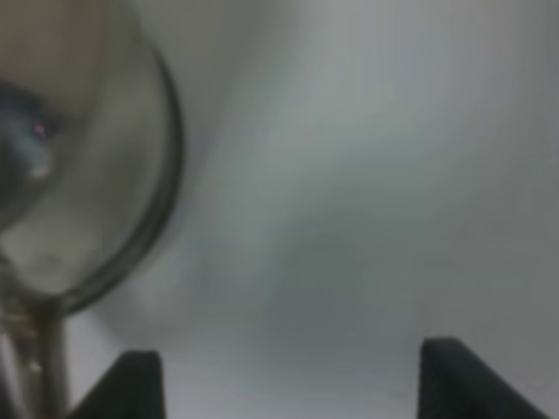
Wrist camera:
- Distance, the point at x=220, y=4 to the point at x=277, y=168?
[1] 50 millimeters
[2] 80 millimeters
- 1
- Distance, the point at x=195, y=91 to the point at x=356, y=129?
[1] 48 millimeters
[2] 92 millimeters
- 1
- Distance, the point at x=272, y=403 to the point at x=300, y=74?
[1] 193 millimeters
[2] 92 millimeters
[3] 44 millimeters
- 2
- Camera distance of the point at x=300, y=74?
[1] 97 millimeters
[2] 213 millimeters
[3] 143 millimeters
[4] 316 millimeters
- 2
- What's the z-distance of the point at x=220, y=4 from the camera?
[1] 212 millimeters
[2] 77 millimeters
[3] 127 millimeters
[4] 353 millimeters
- 1
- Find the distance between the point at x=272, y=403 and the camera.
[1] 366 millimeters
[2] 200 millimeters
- 2
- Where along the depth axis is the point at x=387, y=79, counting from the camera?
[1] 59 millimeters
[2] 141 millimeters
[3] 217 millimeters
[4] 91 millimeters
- 3
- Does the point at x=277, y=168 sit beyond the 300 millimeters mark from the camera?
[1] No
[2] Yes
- 1
